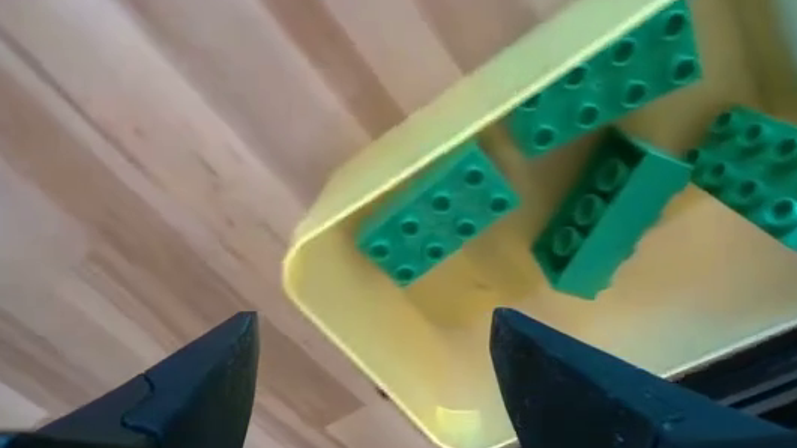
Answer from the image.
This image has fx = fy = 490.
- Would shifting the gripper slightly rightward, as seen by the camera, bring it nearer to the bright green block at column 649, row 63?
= yes
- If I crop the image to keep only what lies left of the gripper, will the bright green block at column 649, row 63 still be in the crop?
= no
